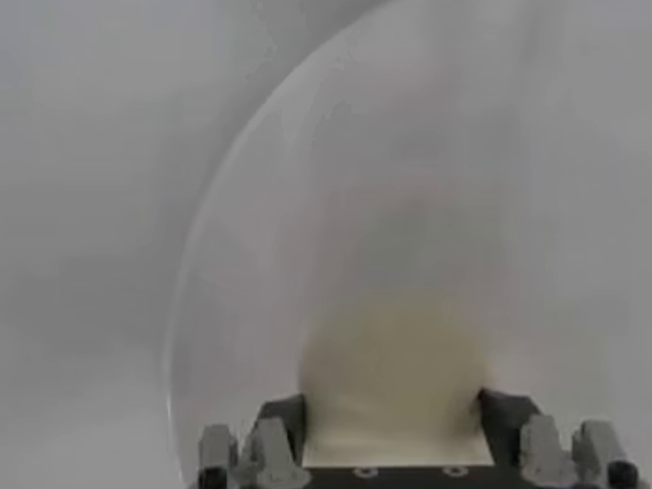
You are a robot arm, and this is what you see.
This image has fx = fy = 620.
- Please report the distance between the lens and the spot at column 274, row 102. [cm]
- Estimated at 23 cm.
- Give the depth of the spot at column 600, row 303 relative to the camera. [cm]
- The spot at column 600, row 303 sits about 26 cm away.
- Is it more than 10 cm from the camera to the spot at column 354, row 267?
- yes
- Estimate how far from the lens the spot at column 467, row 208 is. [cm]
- Looks like 25 cm.
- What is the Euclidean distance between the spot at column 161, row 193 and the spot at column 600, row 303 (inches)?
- The distance is about 7 in.
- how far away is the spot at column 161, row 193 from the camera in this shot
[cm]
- It's 25 cm away.
